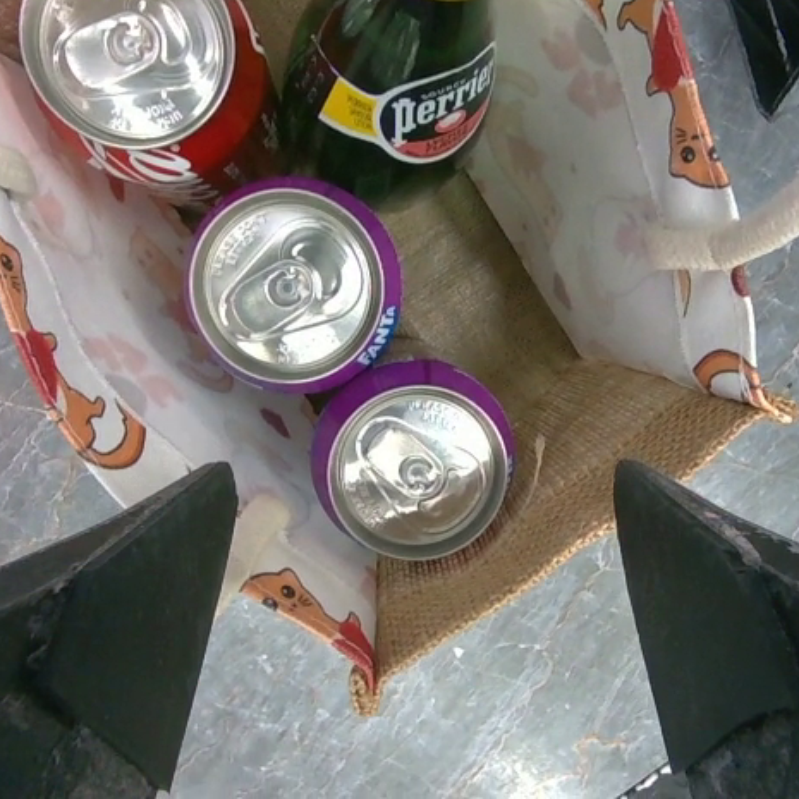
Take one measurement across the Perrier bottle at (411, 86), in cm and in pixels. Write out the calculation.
Actual span ≈ 5.9 cm
Endpoints: (287, 78), (490, 92)
Span in pixels = √((490 − 287)² + (92 − 78)²) = 203 px
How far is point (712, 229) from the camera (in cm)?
16.3
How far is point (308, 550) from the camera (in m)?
0.188
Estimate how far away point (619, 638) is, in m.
0.340
